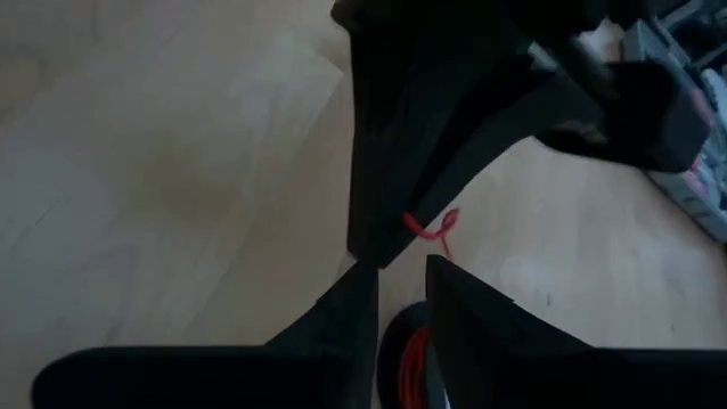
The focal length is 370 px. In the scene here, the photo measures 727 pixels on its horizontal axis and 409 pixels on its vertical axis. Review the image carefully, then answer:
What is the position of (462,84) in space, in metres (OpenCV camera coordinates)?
(0.027, -0.032, 0.100)

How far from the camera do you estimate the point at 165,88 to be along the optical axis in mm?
154

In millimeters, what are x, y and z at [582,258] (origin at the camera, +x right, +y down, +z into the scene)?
(168, 41, 280)

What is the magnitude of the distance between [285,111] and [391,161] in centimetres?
9.5

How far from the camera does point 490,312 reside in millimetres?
69

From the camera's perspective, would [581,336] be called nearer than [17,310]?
No

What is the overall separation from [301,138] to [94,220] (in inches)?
3.59

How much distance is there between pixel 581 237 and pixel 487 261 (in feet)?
0.388

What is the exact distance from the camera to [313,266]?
16.3cm

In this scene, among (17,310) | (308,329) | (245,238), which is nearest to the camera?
(308,329)

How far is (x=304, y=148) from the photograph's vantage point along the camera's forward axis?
181 mm

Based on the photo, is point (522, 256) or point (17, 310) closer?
point (17, 310)

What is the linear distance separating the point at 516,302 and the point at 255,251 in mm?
161

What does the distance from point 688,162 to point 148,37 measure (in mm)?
221

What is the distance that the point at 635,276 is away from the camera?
0.314 meters

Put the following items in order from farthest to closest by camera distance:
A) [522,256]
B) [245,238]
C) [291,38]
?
[522,256] → [291,38] → [245,238]

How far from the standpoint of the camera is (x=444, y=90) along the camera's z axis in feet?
0.327

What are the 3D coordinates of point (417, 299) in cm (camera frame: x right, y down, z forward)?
(2.7, 4.8, 18.7)

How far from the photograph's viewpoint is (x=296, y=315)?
0.498 feet

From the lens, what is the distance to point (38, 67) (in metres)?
0.133

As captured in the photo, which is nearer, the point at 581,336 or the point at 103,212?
the point at 103,212

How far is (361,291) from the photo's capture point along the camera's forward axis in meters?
0.078

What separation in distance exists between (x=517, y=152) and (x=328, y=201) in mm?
172
